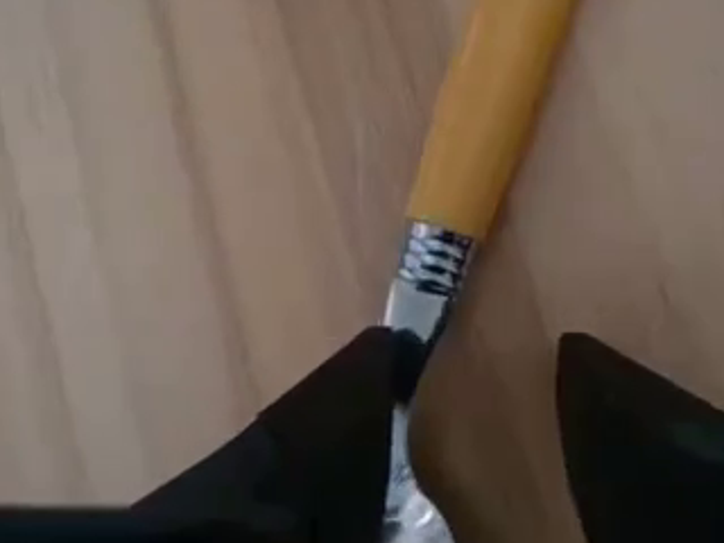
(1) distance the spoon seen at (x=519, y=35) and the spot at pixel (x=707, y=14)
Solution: 0.029 m
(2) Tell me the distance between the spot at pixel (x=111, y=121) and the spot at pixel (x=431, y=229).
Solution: 0.066 m
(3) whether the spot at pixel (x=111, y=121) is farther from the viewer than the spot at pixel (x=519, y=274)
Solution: Yes
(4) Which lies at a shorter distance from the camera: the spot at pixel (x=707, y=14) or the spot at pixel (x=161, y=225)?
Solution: The spot at pixel (x=707, y=14)
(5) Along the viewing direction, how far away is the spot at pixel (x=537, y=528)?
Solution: 0.108 m
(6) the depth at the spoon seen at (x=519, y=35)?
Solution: 0.107 m
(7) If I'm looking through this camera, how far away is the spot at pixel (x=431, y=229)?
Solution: 0.110 m
